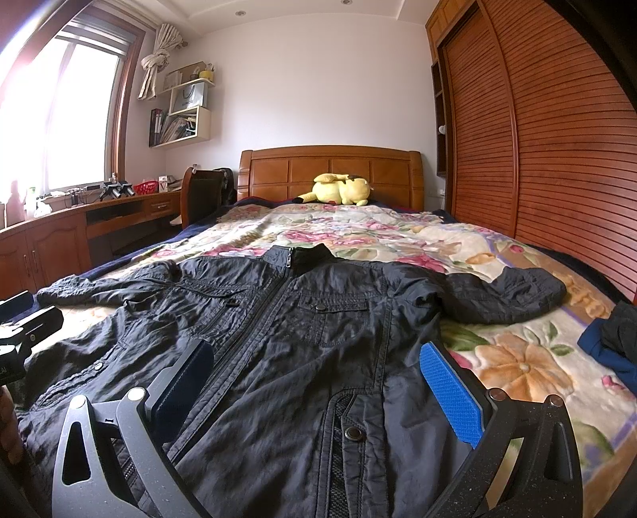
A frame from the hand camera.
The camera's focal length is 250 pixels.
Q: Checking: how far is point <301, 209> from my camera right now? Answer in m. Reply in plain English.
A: Looking through the camera, point <301, 209> is about 1.491 metres away.
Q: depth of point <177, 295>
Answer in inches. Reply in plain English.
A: The z-distance from the camera to point <177, 295> is 13.6 inches.
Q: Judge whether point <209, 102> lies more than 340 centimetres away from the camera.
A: No
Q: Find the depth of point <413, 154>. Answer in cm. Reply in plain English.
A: The distance between the lens and point <413, 154> is 164.4 centimetres.
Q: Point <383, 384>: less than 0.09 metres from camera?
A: No
